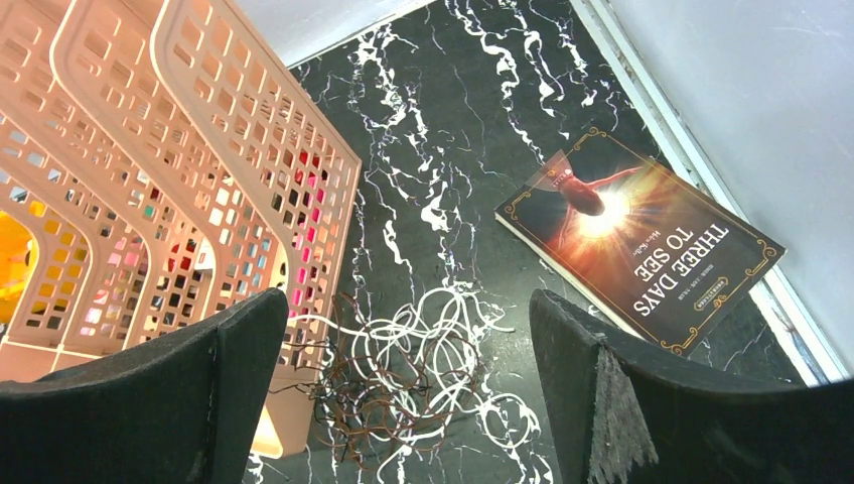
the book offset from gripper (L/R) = Right 21.8 centimetres.
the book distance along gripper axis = 15.8 centimetres.
